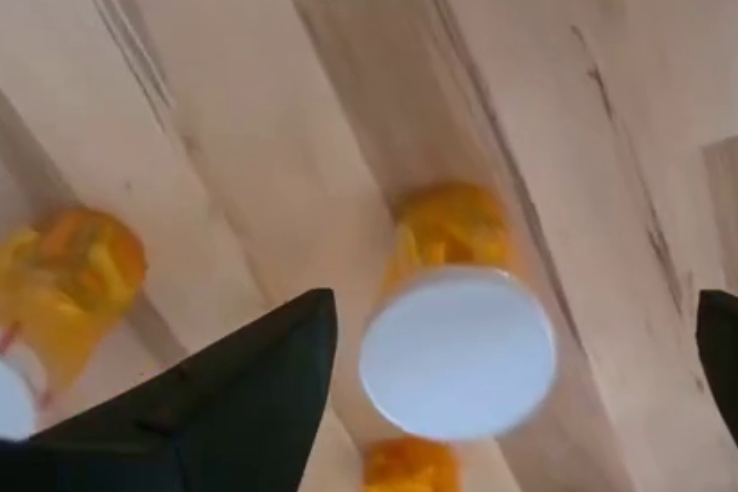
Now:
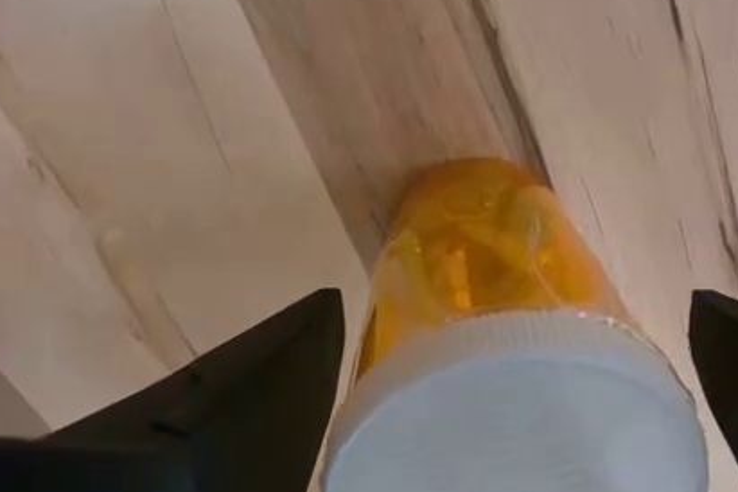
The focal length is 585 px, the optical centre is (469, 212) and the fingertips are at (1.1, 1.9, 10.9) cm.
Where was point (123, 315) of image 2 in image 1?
[259, 300]
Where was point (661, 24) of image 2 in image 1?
[597, 109]
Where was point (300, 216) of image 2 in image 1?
[372, 228]
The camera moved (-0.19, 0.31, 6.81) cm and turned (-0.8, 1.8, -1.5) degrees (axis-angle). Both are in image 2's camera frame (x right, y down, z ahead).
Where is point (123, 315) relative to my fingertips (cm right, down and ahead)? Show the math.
Same point in image 1: (259, 300)
Lens distortion: small
Corrected for the turn = (259, 300) rotated by (0.8, -1.8, 1.5) degrees = (236, 287)
Shift in x = 236 - 123 = 113 px
Pixels from centre = 236 - 469 = -233 px
Depth = (focal length * move right - pixels from centre * move ahead) / shift = (585 * (-0.19) - (-233) * 6.81) / 113 = (-111.15 - (-1586.73)) / 113 = 1475.58 / 113 = 13.1 cm
Right of the camera ~ -7.9 cm
Down from the camera ~ 2.3 cm
From the fingertips = (right, down, depth) - fingertips = (-7.9, 2.3, 13.1) - (1.1, 1.9, 10.9) = (-9.0, 0.4, 2.2) cm
Between the fingers? no
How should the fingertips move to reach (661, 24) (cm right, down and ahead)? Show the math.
Same point in image 1: (597, 109)
Lens distortion: small
Corrected for the turn = (597, 109) rotated by (0.8, -1.8, 1.5) degrees = (581, 104)
Shift in x = 581 - 661 = -80 px
Pixels from centre = 581 - 469 = 112 px
Depth = (focal length * move right - pixels from centre * move ahead) / shift = (585 * (-0.19) - 112 * 6.81) / (-80) = (-111.15 - 762.72) / (-80) = -873.87 / (-80) = 10.9 cm
Right of the camera = (x - centre x) * depth / focal length = (661 - 469) * 10.9 / 585 = 3.6 cm
Down from the camera = (y - centre y) * depth / focal length = (24 - 212) * 10.9 / 585 = -3.5 cm
From the fingertips = (right, down, depth) - fingertips = (3.6, -3.5, 10.9) - (1.1, 1.9, 10.9) = (2.5, -5.4, 0.0) cm
Between the fingers? no
